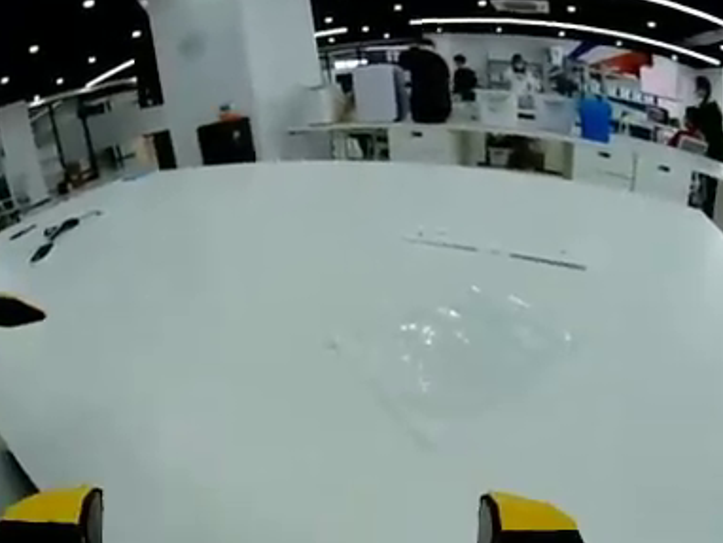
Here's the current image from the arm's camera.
### What distance separates the surface at [167, 161] from the surface at [496, 356]? (Unit: m) Digits only.
3.59

### Tell me how far into the scene the surface at [212, 456] sits, measured from the camera. (Unit: m) Digits only.
0.27

### Say the depth of the surface at [496, 356]. (Unit: m) Digits only.
0.36

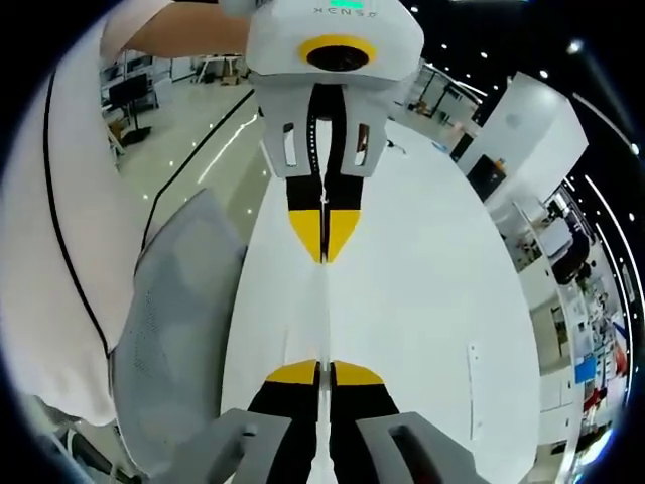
### What distance separates the surface at [387, 163] from the surface at [469, 388]? (Unit: m) Digits only.
0.88

### Tell me how far into the scene the surface at [400, 202] sits, measured from the camera. (Unit: m) Digits only.
0.68

### Say the depth of the surface at [458, 260]. (Unit: m) Digits only.
0.61

